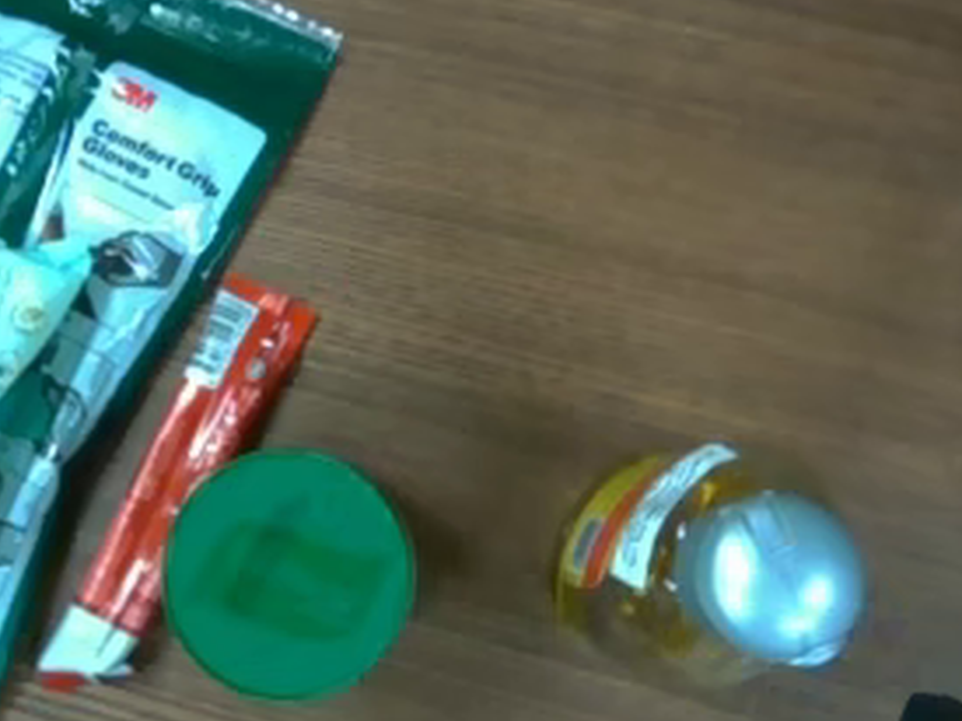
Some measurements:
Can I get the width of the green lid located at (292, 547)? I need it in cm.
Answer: Approximately 6.4 cm
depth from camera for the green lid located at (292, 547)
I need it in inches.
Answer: Approximately 11.8 in
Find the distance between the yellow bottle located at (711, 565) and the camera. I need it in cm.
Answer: Approximately 21.3 cm
